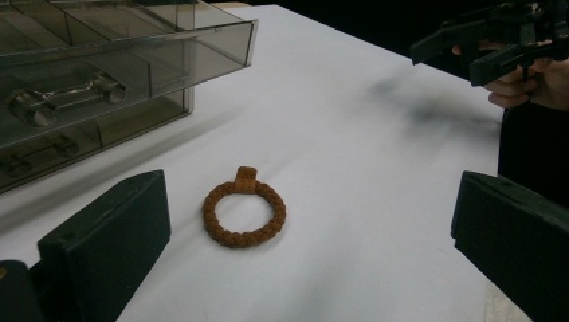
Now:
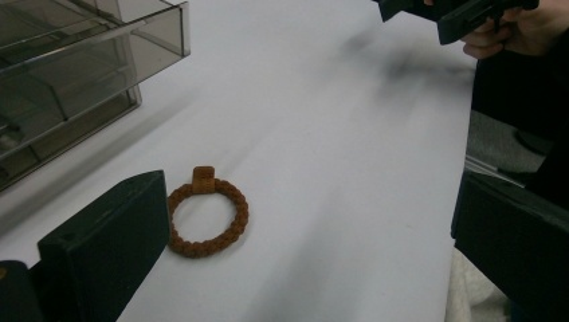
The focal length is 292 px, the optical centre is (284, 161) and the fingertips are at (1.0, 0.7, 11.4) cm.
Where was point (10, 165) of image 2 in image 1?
[81, 144]
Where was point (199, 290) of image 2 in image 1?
[235, 278]
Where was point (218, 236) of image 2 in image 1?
[257, 230]
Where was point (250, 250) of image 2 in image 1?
[285, 248]
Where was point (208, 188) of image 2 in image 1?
[249, 188]
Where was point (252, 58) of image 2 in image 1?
[293, 88]
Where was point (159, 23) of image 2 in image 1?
[228, 35]
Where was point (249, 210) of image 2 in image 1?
[287, 211]
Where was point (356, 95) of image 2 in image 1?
[385, 130]
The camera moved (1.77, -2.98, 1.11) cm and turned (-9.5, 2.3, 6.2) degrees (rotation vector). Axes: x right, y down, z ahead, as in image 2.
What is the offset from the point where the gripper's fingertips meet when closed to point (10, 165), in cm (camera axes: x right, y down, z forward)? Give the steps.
In image 1: (81, 144)
Lens distortion: small
Without the rotation = (81, 144) rotated by (9.5, -2.3, -6.2) degrees = (56, 117)
Parallax in y = 117 - 165 = -48 px
Pixels from centre = 117 - 161 = -44 px
Depth = (focal length × move down - pixels from centre × move ahead) / parallax = (292 × (-2.98) - (-44) × 1.11) / (-48) = (-870.16 - (-48.84)) / (-48) = -821.32 / (-48) = 17.1 cm
Right of the camera ≈ -16.2 cm
Down from the camera ≈ 0.3 cm
From the fingertips = (right, down, depth) - fingertips = (-16.2, 0.3, 17.1) - (1.0, 0.7, 11.4) = (-17.2, -0.4, 5.7) cm
Between the fingers? no
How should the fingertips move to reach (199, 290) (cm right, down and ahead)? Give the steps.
In image 1: (235, 278)
Lens distortion: small
Without the rotation = (235, 278) rotated by (9.5, -2.3, -6.2) degrees = (236, 230)
Parallax in y = 230 - 290 = -60 px
Pixels from centre = 230 - 161 = 69 px
Depth = (focal length × move down - pixels from centre × move ahead) / parallax = (292 × (-2.98) - 69 × 1.11) / (-60) = (-870.16 - 76.59) / (-60) = -946.75 / (-60) = 15.8 cm
Right of the camera = (x - centre x) × depth / focal length = (199 - 284) × 15.8 / 292 = -4.6 cm
Down from the camera = (y - centre y) × depth / focal length = (290 - 161) × 15.8 / 292 = 7.0 cm
From the fingertips = (right, down, depth) - fingertips = (-4.6, 7.0, 15.8) - (1.0, 0.7, 11.4) = (-5.6, 6.3, 4.4) cm
Between the fingers? no
